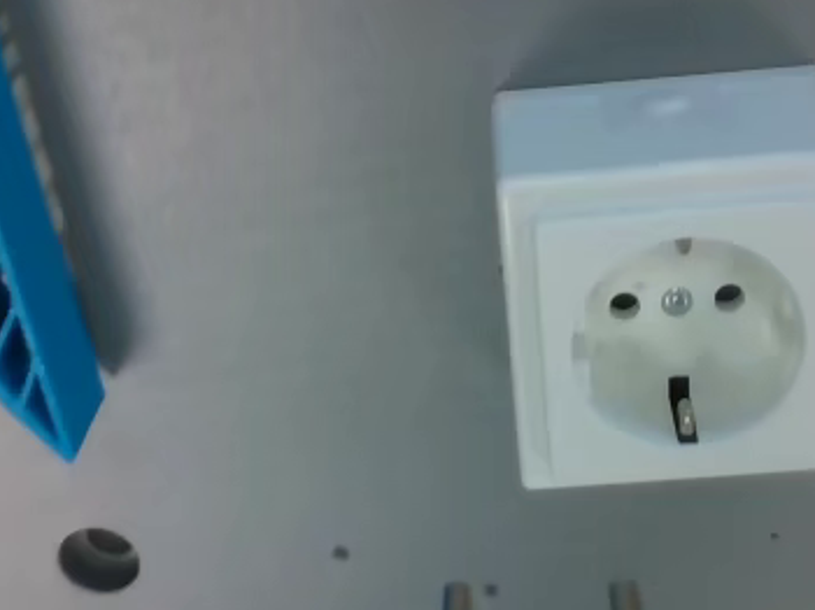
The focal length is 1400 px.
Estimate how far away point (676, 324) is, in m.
0.260
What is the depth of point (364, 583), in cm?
32.8
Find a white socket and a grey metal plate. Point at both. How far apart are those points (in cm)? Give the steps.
White socket: at (683, 213), depth ≈ 23.2 cm
Grey metal plate: at (273, 26), depth ≈ 26.6 cm
Difference in the image plane ≈ 8.3 cm
Depth difference = 26.6 − 23.2 = 3.4 cm
Total distance = √(difference in the image plane² + depth difference²) = √(8.3² + 3.4²) = 9.0 cm
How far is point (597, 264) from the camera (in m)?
0.236
